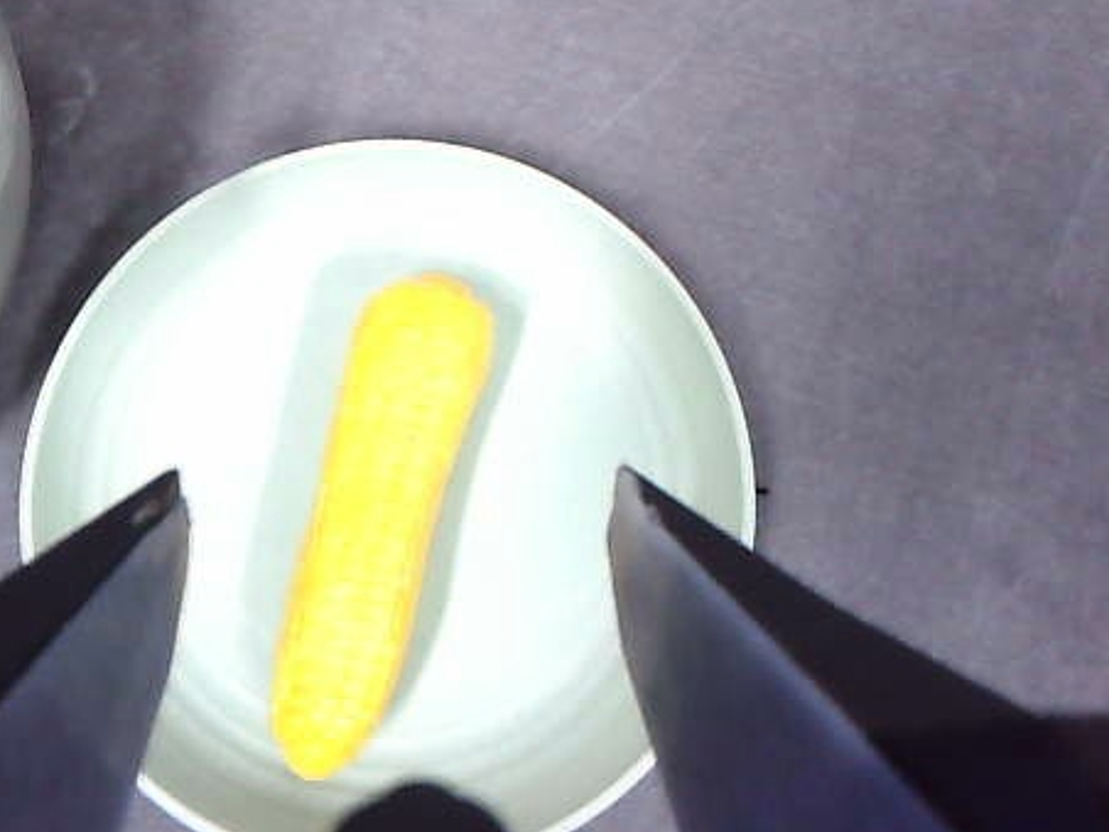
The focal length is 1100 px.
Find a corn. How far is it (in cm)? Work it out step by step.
Location: (386, 506)
Opposite edges: (314, 778), (441, 274)
Apparent size = √((441 - 314)² + (778 - 274)²) = 520 px
True size ≈ 13.5 cm
Distance = focal length × true size / apparent size = 1100 × 13.5 / 520 = 28.6 cm
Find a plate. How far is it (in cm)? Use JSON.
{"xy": [651, 359], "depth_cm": 32.3}
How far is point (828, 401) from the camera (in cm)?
32.9
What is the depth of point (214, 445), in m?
0.330
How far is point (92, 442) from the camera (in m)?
0.322
